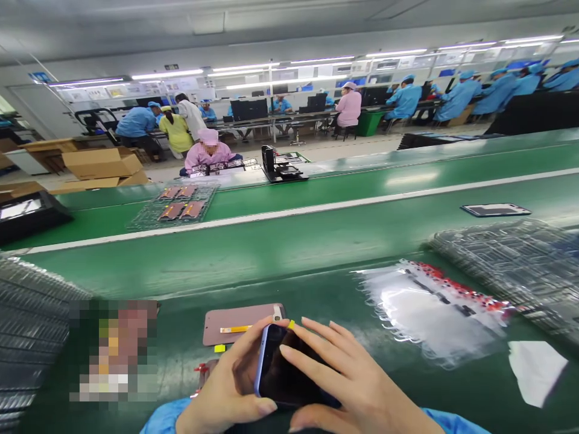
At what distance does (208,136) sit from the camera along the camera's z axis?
1.497m

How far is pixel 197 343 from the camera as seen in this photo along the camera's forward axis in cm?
32.8

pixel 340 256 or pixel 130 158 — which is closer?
pixel 340 256

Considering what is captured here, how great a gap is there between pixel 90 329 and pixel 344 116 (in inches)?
183.09

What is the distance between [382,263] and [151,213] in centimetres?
86.2

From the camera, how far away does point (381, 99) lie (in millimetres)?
4080

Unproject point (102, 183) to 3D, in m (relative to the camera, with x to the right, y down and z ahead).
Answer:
(-1.787, -0.424, 1.542)

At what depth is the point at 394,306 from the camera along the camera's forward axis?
1.380 feet

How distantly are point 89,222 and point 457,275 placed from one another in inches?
51.79

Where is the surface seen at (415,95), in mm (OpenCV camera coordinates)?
(2163, -2854, 3814)

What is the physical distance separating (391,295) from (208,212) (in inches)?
26.43

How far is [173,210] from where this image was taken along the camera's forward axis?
73.4 centimetres

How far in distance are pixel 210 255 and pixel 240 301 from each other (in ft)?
0.687

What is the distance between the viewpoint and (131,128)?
9.358ft

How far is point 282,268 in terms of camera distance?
492 millimetres

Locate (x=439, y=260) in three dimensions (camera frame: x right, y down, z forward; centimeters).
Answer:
(37.0, 14.6, 54.9)

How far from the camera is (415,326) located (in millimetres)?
397

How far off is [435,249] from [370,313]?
0.301 meters

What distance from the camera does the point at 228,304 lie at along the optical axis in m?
0.395
